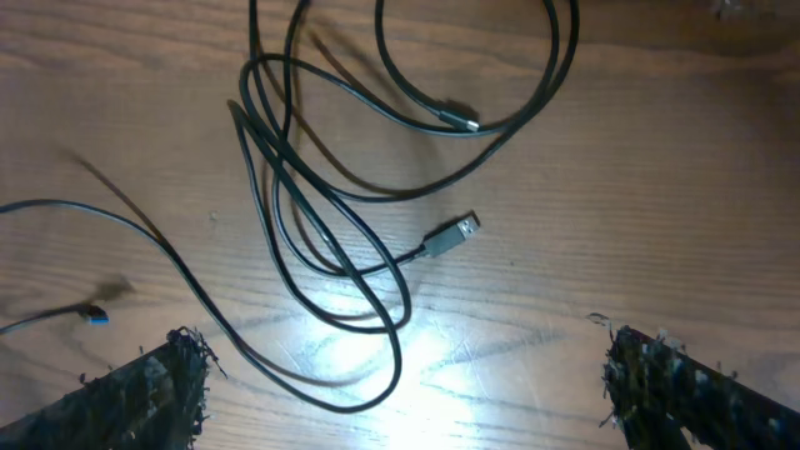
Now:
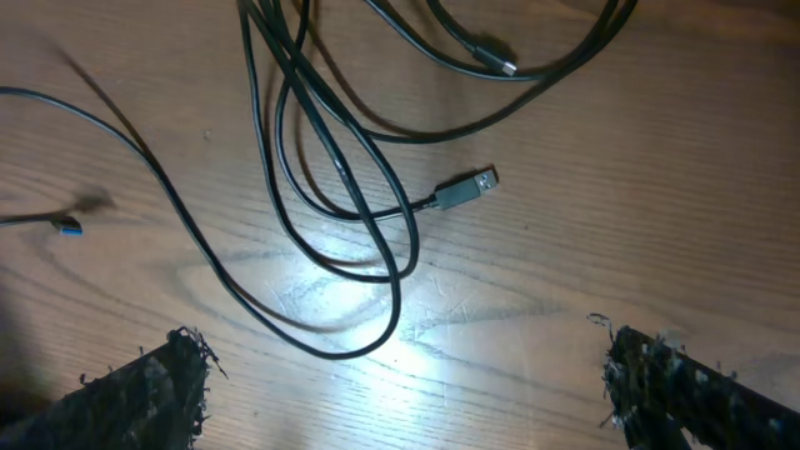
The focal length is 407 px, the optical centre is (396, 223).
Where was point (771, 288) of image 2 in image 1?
[750, 290]
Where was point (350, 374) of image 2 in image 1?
[368, 424]
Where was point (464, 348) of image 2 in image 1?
[473, 385]
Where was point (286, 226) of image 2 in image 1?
[292, 290]
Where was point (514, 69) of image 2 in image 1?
[476, 126]
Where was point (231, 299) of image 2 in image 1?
[248, 364]
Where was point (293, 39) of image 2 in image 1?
[280, 129]
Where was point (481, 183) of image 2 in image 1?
[464, 228]
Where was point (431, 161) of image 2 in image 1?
[417, 215]
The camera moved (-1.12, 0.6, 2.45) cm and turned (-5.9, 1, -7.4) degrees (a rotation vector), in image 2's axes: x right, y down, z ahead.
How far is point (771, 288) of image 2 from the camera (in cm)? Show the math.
Match in image 1: (750, 290)
Lens distortion: small
Without the rotation = (750, 290) rotated by (5.9, -1, 7.4) degrees = (723, 290)
Shift in x = 723 - 771 = -48 px
Pixels from centre = 723 - 396 = 327 px
Depth = (focal length * move right - pixels from centre * move ahead) / shift = (407 * (-1.12) - 327 * 2.45) / (-48) = (-455.84 - 801.15) / (-48) = -1256.99 / (-48) = 26.2 cm
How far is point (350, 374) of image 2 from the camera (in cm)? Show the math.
Match in image 1: (368, 424)
Lens distortion: small
Without the rotation = (368, 424) rotated by (5.9, -1, 7.4) degrees = (340, 369)
Shift in x = 340 - 350 = -10 px
Pixels from centre = 340 - 396 = -56 px
Depth = (focal length * move right - pixels from centre * move ahead) / shift = (407 * (-1.12) - (-56) * 2.45) / (-10) = (-455.84 - (-137.2)) / (-10) = -318.64 / (-10) = 31.9 cm
